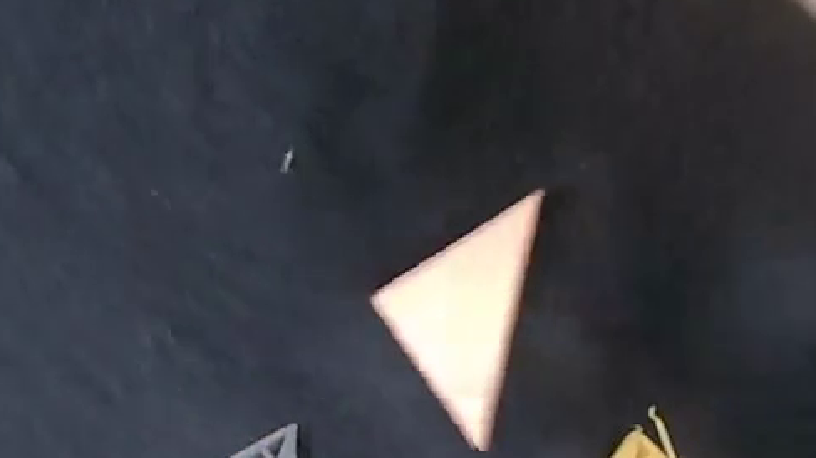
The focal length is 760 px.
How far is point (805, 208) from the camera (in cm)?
12.4
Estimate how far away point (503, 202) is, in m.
0.134
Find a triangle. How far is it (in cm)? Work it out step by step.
Position in the image: (458, 319)
Edge pixels: (377, 291), (515, 321)
Apparent size = √((515 − 377)² + (321 − 291)²) = 141 px
Actual size ≈ 2.6 cm
Distance = focal length × actual size / apparent size = 760 × 2.6 / 141 = 14.0 cm
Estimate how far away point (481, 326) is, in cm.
14.1
